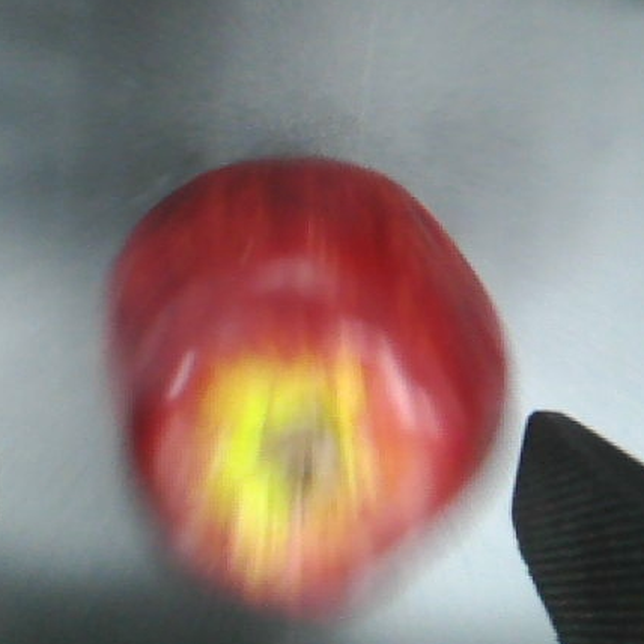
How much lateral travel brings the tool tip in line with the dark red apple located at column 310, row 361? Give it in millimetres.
right by 8
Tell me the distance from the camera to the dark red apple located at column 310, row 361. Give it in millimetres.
118
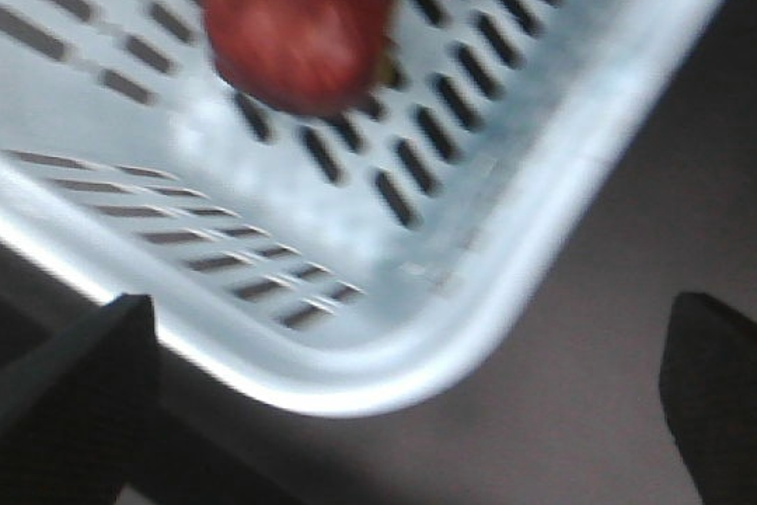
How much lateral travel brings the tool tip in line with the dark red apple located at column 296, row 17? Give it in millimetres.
left by 45
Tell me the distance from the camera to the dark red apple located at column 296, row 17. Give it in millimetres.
276
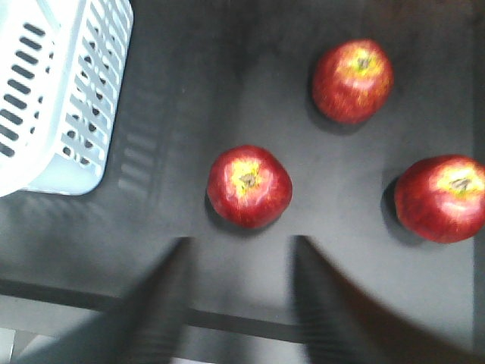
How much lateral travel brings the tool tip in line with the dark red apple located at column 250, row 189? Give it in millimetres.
right by 8
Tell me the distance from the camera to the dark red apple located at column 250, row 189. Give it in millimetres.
304
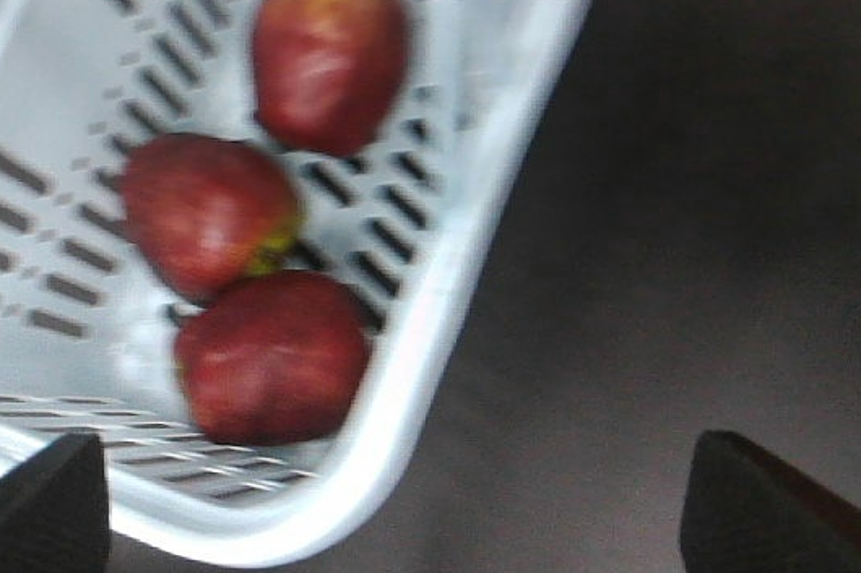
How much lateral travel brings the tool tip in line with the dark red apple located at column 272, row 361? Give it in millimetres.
left by 47
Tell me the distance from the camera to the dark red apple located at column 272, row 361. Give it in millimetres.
307
